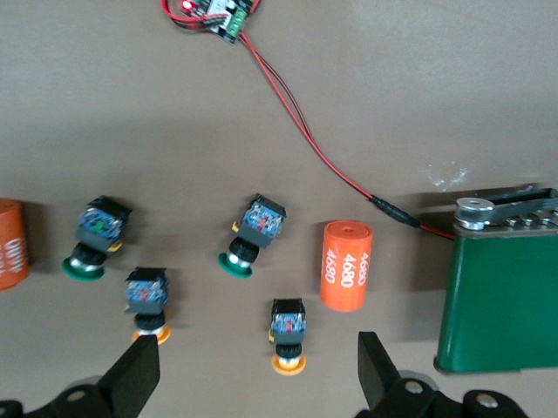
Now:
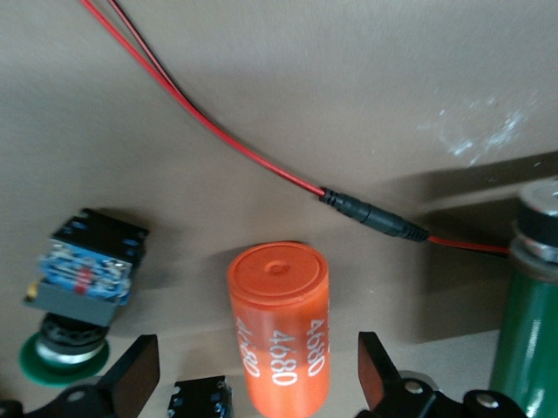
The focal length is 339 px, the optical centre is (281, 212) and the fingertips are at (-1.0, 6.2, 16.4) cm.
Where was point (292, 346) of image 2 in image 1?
[354, 264]
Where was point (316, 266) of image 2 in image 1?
[366, 231]
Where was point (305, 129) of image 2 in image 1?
[367, 166]
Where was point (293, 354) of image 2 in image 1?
[353, 269]
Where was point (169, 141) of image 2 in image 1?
[304, 166]
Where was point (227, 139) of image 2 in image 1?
[331, 168]
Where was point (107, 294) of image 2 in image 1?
[271, 232]
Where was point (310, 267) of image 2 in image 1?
[364, 230]
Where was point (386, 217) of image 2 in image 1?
[400, 212]
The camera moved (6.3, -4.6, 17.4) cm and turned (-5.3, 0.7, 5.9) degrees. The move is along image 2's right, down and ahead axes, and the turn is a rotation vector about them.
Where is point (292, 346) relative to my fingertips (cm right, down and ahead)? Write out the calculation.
In image 1: (354, 264)
Lens distortion: small
Corrected for the turn = (354, 264) rotated by (5.3, -0.7, -5.9) degrees = (352, 225)
Shift in y = 225 - 346 = -121 px
Pixels from centre = 225 - 212 = 13 px
Depth = (focal length · move down - pixels from centre · move ahead) / shift = (339 · (-4.6) - 13 · 17.4) / (-121) = (-1559.4 - 226.2) / (-121) = -1785.6 / (-121) = 14.8 cm
Right of the camera = (x - centre x) · depth / focal length = (292 - 281) · 14.8 / 339 = 0.5 cm
Down from the camera = (y - centre y) · depth / focal length = (346 - 212) · 14.8 / 339 = 5.9 cm
From the fingertips = (right, down, depth) - fingertips = (0.5, 5.9, 14.8) - (-1.0, 6.2, 16.4) = (1.5, -0.3, -1.6) cm
If I closed now, would that point be between the fingertips? yes
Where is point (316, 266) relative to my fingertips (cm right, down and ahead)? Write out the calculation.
In image 1: (366, 231)
Lens distortion: small
Corrected for the turn = (366, 231) rotated by (5.3, -0.7, -5.9) degrees = (362, 191)
Shift in y = 191 - 266 = -75 px
Pixels from centre = 191 - 212 = -21 px
Depth = (focal length · move down - pixels from centre · move ahead) / shift = (339 · (-4.6) - (-21) · 17.4) / (-75) = (-1559.4 - (-365.4)) / (-75) = -1194 / (-75) = 15.9 cm
Right of the camera = (x - centre x) · depth / focal length = (316 - 281) · 15.9 / 339 = 1.6 cm
Down from the camera = (y - centre y) · depth / focal length = (266 - 212) · 15.9 / 339 = 2.5 cm
From the fingertips = (right, down, depth) - fingertips = (1.6, 2.5, 15.9) - (-1.0, 6.2, 16.4) = (2.6, -3.7, -0.5) cm
If I closed now, would that point be between the fingertips? no
